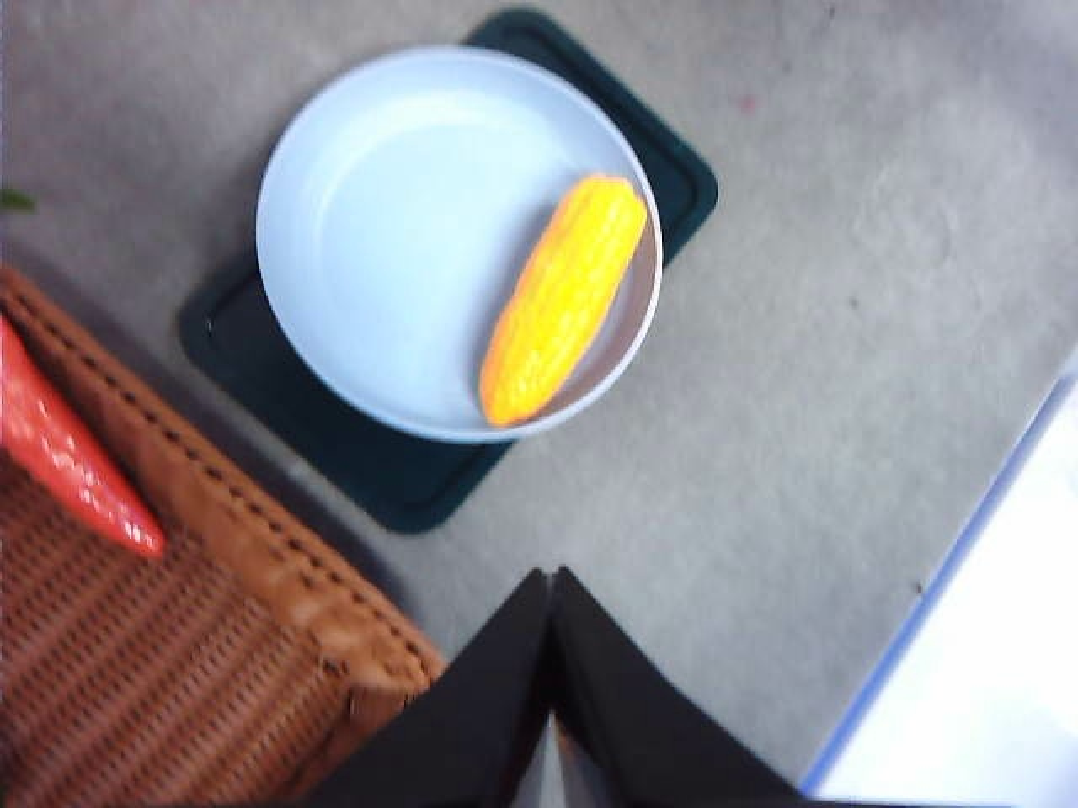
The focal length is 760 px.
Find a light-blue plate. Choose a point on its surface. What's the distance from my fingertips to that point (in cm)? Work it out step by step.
Where the fingertips would meet: at (557, 588), depth ≈ 12.3 cm
Light-blue plate: at (413, 184), depth ≈ 41.7 cm
Ahead = object depth - fingertip depth = 41.7 - 12.3 = 29.4 cm
Right of the fingertips ≈ -7.6 cm
Down from the fingertips ≈ -15.0 cm
Total distance = √(ahead² + right² + down²) = √(29.4² + (-7.6)² + (-15.0)²) = 33.9 cm
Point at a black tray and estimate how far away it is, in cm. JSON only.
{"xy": [410, 480], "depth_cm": 38.7}
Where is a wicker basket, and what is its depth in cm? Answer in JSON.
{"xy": [211, 674], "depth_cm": 35.2}
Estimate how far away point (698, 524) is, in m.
0.41
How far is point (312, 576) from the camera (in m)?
0.32
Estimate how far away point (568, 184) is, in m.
0.43
